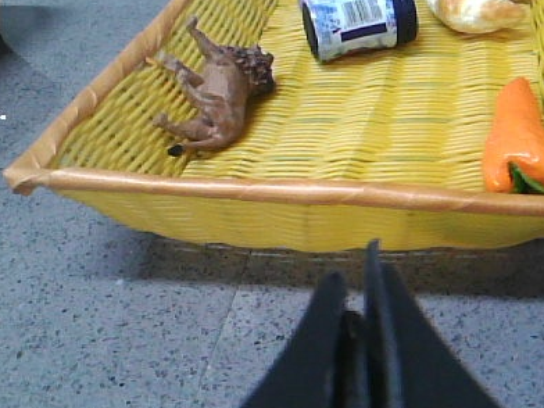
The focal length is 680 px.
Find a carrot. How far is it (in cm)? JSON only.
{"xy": [521, 140], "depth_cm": 34.4}
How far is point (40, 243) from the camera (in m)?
0.38
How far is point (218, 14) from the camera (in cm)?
50.8
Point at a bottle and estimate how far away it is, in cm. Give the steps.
Location: (375, 15)
Edge pixels: (305, 32), (415, 8)
Span in the image = √((415 - 305)² + (32 - 8)²) = 113 px
Real span ≈ 8.1 cm
Depth = focal length × real span / span in the image = 680 × 8.1 / 113 = 48.7 cm
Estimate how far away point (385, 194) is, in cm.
28.7
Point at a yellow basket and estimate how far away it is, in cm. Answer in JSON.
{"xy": [360, 151], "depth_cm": 41.1}
